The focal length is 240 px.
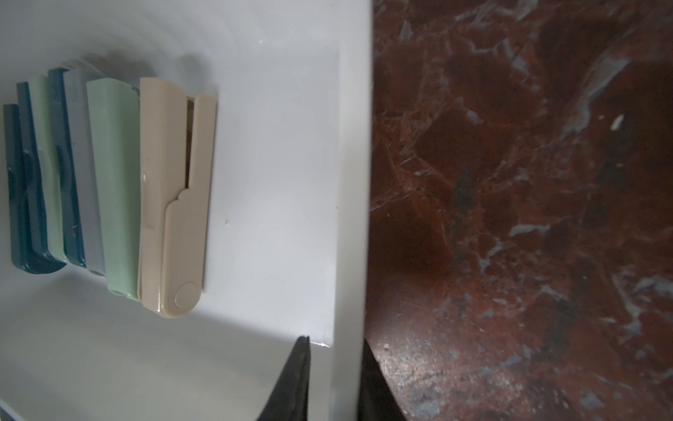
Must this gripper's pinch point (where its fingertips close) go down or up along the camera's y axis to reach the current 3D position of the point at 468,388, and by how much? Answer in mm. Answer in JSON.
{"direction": "down", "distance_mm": 35}

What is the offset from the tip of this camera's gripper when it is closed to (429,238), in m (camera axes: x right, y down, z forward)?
(0.052, -0.038, 0.028)

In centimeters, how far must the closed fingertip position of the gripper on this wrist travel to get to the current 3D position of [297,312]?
6.0

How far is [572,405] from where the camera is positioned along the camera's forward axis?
0.11m

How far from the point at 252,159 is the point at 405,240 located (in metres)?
0.10

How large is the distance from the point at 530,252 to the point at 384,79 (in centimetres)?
10.5

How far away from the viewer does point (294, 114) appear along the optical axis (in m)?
0.14

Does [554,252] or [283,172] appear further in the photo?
[283,172]

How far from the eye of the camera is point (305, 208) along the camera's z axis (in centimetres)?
14.2

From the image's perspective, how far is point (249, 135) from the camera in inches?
5.93

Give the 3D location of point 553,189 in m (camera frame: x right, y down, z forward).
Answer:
(0.099, -0.009, 0.103)

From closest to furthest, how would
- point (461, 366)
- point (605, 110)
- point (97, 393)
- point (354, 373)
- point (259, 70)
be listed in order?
point (354, 373)
point (605, 110)
point (461, 366)
point (259, 70)
point (97, 393)

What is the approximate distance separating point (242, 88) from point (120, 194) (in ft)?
0.33

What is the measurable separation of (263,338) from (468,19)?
204 mm

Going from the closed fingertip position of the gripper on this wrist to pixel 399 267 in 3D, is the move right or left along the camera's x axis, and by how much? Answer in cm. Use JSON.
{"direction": "right", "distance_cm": 3.8}

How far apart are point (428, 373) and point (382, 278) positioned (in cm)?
5.3

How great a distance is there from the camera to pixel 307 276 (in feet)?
0.48

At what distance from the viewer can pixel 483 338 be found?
0.386 ft

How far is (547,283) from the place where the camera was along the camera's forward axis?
0.11m

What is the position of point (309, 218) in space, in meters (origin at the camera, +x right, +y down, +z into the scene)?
(-0.012, 0.004, 0.142)

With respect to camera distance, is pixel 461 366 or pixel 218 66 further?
pixel 218 66

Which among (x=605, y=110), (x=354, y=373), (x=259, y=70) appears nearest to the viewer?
(x=354, y=373)

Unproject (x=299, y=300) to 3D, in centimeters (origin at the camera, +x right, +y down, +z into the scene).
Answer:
(-1.9, 5.2, 14.9)

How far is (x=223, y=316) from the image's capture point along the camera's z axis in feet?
0.56

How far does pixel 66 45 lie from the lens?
0.16m

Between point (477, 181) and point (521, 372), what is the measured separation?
0.288 feet

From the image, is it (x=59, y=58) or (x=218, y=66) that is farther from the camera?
(x=59, y=58)
